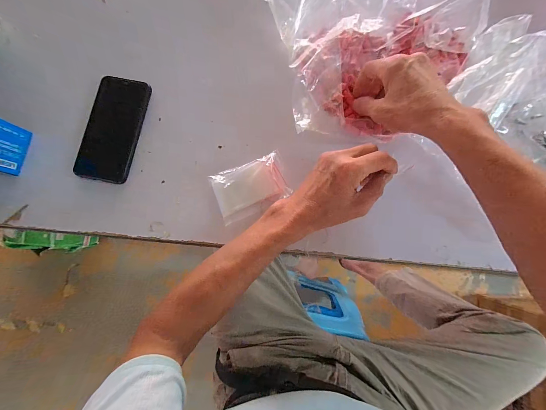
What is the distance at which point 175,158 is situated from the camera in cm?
35.5

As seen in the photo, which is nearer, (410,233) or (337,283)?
(410,233)

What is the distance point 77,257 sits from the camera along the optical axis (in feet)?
3.575

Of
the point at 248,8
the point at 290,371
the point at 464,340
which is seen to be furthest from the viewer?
the point at 464,340

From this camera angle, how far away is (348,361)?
1.263 ft

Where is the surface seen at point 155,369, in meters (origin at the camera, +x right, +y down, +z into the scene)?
(-0.117, 0.164, 0.238)

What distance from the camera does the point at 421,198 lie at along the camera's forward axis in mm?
338

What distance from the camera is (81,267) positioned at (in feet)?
3.469

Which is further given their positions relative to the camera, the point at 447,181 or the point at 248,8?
the point at 248,8

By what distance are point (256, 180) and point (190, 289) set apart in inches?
6.49

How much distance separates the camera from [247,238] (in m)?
0.299

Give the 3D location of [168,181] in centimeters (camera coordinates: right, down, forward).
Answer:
(-15.5, -3.5, 35.3)

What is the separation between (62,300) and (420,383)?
4.529 feet

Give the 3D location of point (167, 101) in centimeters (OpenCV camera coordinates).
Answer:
(-16.0, -15.6, 36.1)

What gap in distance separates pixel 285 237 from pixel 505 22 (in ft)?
1.348

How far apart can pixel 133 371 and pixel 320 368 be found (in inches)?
10.53

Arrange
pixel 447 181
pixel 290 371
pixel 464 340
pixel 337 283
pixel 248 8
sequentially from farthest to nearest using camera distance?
pixel 337 283, pixel 464 340, pixel 248 8, pixel 290 371, pixel 447 181

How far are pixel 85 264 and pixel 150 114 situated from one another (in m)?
1.040

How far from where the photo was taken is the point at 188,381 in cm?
41.0

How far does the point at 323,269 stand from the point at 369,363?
2.052 ft

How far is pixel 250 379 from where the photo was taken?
37.0 cm

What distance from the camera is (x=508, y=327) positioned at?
1.594 feet

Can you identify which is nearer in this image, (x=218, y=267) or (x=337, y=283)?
(x=218, y=267)
